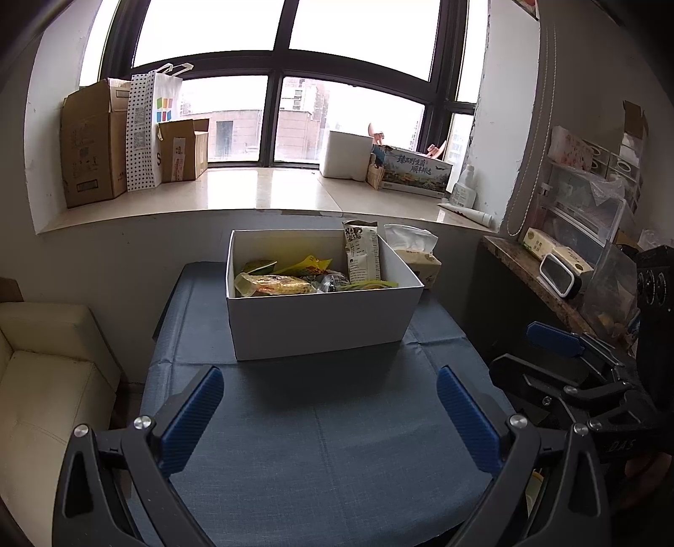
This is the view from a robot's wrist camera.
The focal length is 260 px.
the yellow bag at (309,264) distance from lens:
44.0 cm
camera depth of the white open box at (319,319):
35.8 cm
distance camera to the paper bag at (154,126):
53.3 cm
